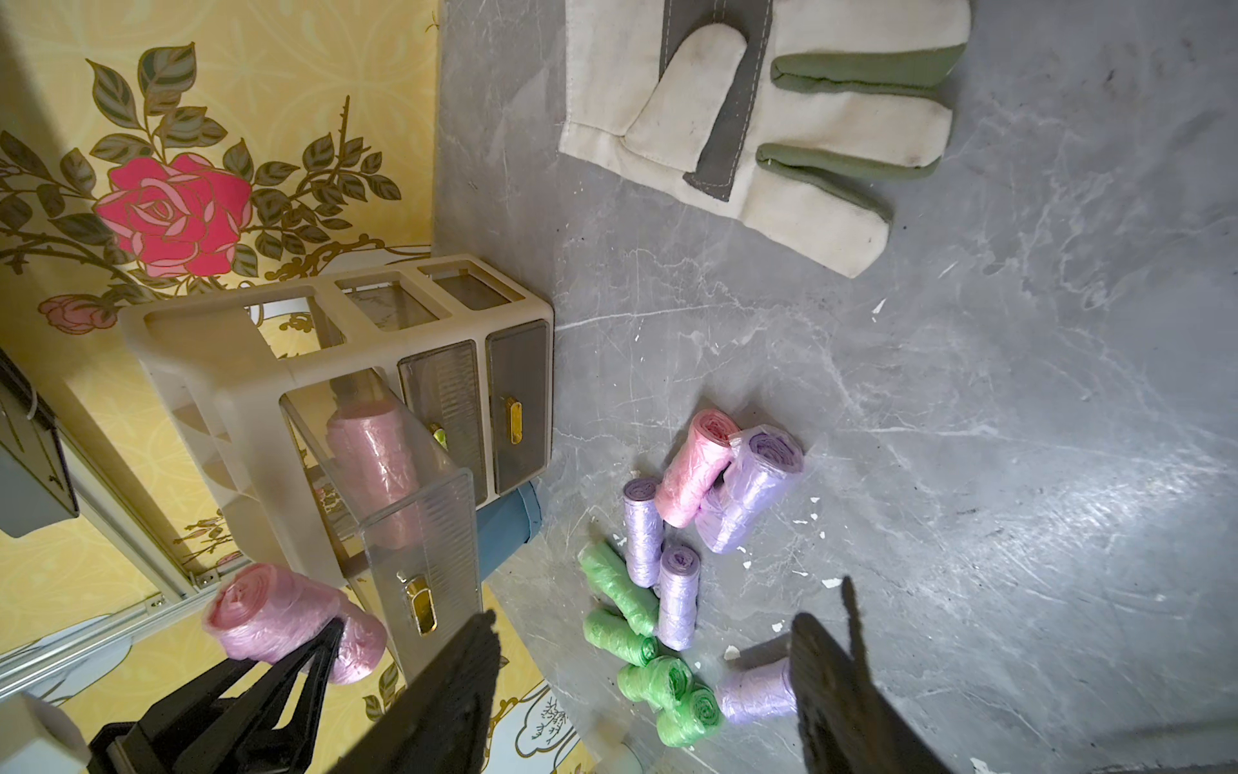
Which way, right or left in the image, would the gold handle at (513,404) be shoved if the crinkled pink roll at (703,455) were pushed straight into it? left
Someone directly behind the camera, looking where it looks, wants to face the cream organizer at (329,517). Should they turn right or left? left
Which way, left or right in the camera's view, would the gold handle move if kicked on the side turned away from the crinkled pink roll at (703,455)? right
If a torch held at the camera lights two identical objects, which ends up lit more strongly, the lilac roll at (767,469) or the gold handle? the lilac roll
